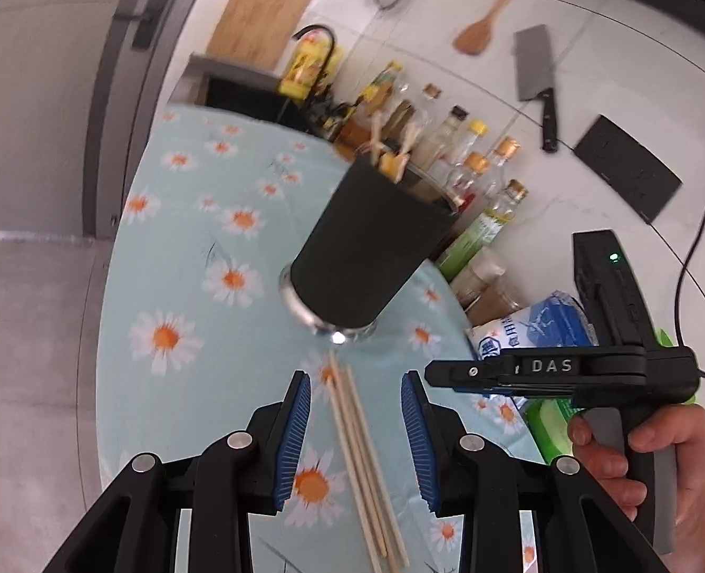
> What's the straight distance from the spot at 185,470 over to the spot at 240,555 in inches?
1.4
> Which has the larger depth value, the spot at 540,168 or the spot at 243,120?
spot at 243,120
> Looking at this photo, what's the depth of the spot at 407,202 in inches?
9.4
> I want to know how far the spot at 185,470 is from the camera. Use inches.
2.7
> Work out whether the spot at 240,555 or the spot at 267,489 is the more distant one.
spot at 267,489
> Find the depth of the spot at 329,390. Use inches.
11.0
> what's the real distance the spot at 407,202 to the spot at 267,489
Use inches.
8.5
